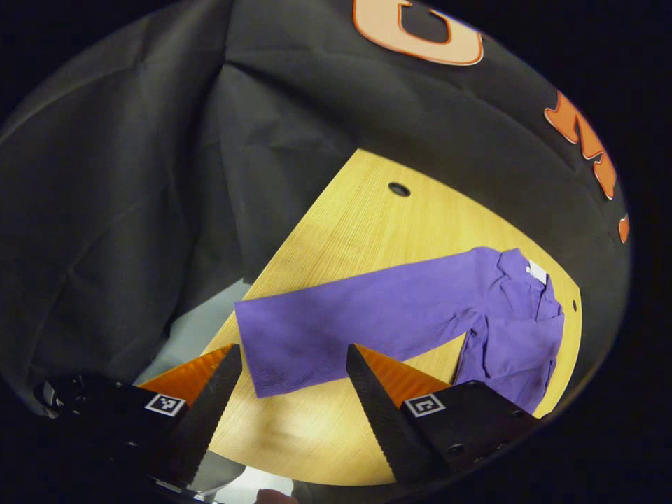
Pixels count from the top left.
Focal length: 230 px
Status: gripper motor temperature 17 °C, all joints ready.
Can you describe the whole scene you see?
A purple long-sleeved garment is lying on a light wood table, with one sleeve stretched out towards my gripper. My two gripper fingers, with orange parts and small black-and-white markers, are at the bottom of the view. Dark fabric with some large orange lettering hangs around the table.
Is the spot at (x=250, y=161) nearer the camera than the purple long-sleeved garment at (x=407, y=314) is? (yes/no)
no
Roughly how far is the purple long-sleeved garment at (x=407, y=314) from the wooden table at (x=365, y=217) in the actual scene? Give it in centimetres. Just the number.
20.4
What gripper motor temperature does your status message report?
17 °C
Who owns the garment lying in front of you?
I can't tell from the photo who owns it.
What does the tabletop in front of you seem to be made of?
Light-coloured wood or wood-effect laminate
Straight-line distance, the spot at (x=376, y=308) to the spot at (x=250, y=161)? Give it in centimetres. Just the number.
62.7
